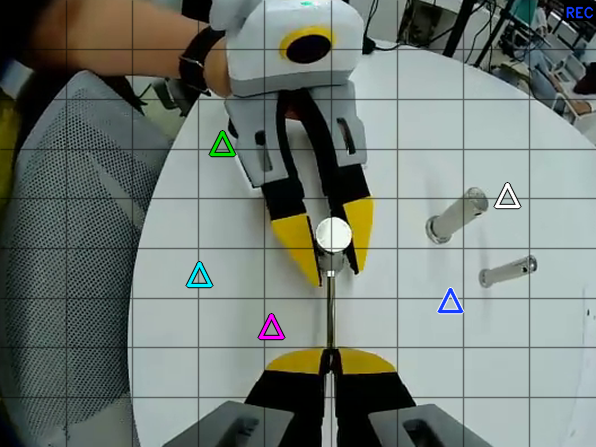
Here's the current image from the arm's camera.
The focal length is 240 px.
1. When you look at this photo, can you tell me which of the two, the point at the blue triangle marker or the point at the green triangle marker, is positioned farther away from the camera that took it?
the point at the green triangle marker
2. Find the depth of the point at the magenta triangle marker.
approximately 16.8 cm
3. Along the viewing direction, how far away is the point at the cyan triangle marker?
approximately 18.6 cm
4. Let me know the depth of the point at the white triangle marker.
approximately 19.9 cm
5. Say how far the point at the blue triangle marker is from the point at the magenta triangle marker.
approximately 15.0 cm
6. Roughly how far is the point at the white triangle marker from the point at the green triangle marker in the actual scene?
approximately 32.8 cm
